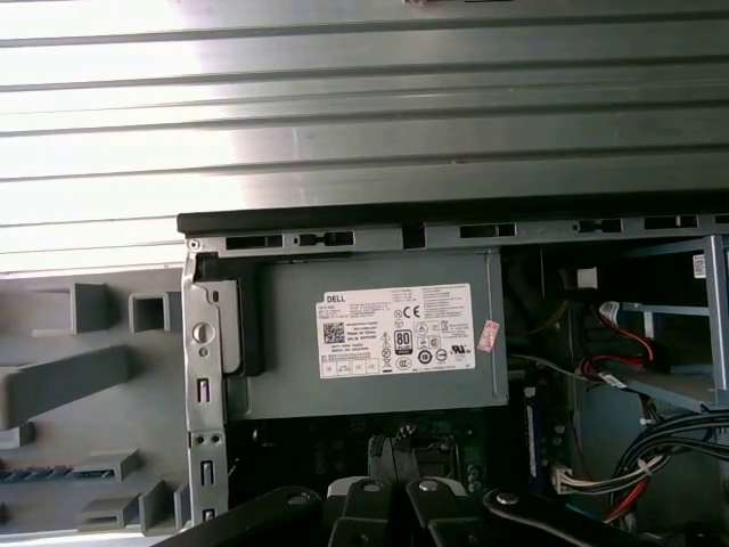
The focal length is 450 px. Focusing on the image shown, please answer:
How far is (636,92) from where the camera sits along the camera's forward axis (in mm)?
389

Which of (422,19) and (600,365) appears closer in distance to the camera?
(600,365)

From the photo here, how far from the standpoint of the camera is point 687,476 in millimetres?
379

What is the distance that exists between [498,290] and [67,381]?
10.81 inches

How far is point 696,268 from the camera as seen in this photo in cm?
23.9

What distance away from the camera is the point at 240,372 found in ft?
0.695

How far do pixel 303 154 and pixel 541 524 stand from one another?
34.6 cm

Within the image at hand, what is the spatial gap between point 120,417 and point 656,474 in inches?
17.83

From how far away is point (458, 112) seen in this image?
1.270 ft

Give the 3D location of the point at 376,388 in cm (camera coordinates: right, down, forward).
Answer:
(0.7, 5.3, 22.3)

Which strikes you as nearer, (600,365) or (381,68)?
(600,365)

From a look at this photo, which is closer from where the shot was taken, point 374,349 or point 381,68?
point 374,349

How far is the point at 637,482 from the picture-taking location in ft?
1.034

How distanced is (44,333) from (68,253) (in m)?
0.075

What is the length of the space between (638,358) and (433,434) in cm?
15.9

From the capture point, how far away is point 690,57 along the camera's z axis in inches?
15.36

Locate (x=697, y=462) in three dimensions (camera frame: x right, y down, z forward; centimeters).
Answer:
(28.4, 15.5, 37.9)

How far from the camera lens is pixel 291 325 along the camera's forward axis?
0.730ft

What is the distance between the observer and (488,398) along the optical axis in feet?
0.734

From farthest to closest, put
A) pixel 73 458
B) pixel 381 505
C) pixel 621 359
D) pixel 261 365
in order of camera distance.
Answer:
1. pixel 73 458
2. pixel 621 359
3. pixel 261 365
4. pixel 381 505

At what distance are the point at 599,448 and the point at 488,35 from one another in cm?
36.3

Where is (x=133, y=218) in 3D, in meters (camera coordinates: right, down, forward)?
(-0.194, -0.052, 0.380)

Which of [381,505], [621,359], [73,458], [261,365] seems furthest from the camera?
[73,458]
